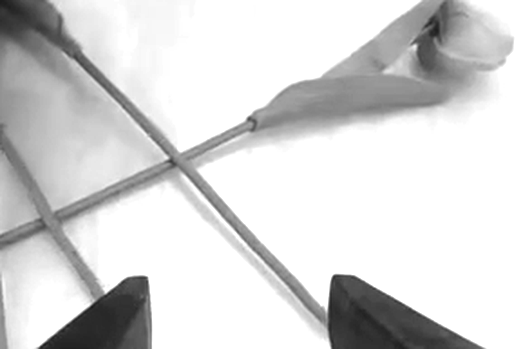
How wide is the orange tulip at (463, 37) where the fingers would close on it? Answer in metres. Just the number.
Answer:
0.040
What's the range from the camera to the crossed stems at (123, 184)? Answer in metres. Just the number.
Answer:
0.240
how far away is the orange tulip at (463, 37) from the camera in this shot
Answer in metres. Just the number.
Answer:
0.270
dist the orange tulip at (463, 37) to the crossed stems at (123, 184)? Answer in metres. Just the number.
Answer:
0.172
